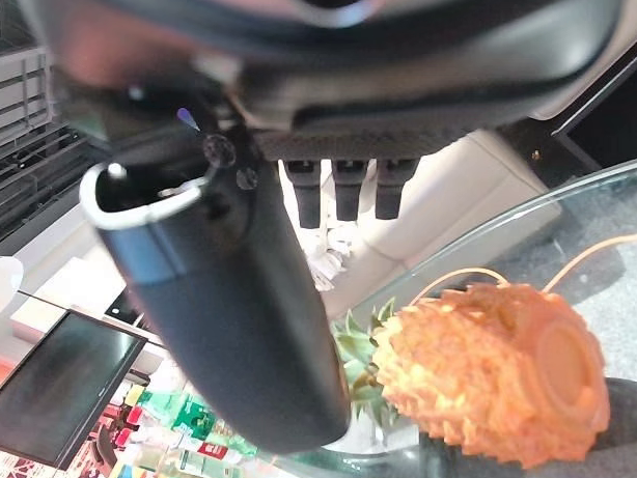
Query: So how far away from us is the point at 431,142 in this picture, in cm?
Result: Approximately 7.0 cm
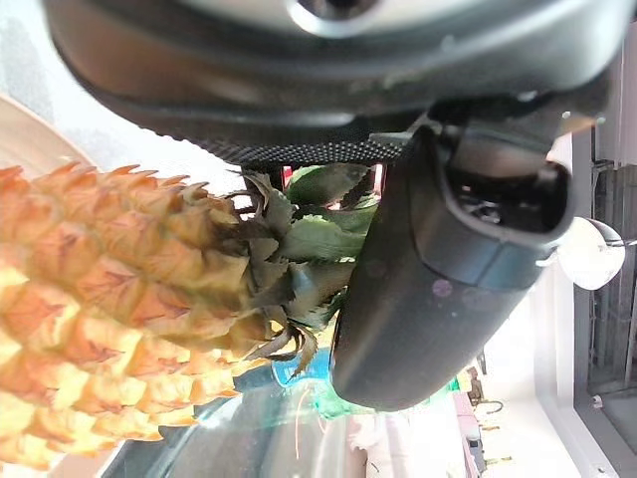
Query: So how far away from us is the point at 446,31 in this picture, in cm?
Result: Approximately 4.0 cm
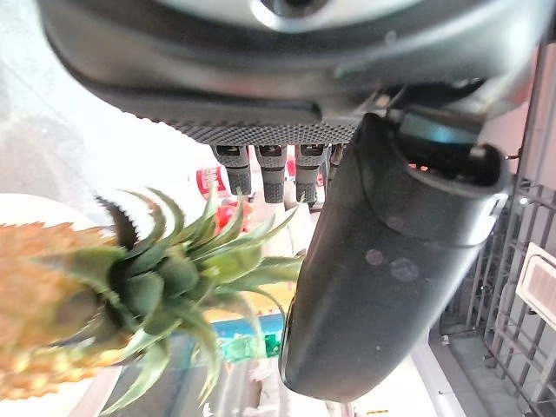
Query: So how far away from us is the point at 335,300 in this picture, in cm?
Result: Approximately 6.8 cm
